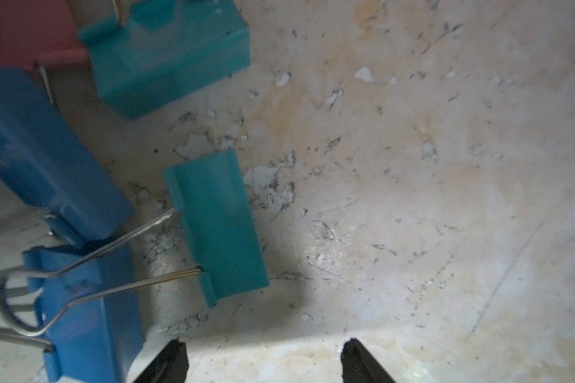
| the teal binder clip at x=217, y=228 L/R of the gripper | left |
| gripper approach offset of the teal binder clip at x=217, y=228 | 2.0 centimetres |
| claw tip to the blue binder clip at x=90, y=315 distance | 6.7 centimetres |
| the teal binder clip at x=217, y=228 offset above or below gripper aim (wrist camera) | up by 4.0 centimetres |
